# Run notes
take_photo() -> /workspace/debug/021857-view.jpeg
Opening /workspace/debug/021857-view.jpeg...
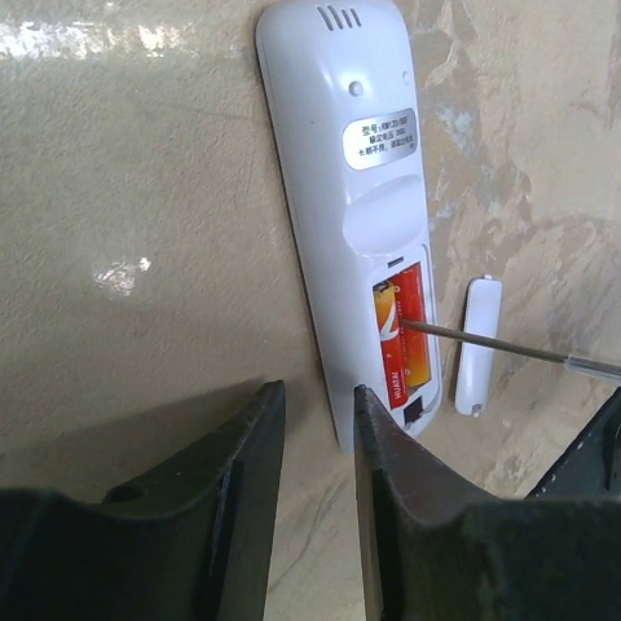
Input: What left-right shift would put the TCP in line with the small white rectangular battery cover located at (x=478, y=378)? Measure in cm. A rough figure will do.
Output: Right 7 cm
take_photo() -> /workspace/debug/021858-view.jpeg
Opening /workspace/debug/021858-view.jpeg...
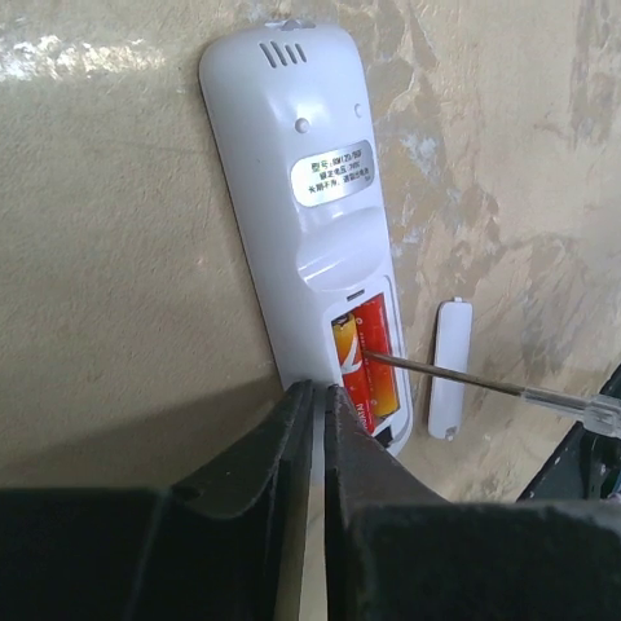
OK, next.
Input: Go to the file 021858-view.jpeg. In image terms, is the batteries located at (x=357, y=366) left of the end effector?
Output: No
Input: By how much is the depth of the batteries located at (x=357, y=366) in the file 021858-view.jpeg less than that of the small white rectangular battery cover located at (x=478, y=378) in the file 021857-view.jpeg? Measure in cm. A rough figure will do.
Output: 7 cm
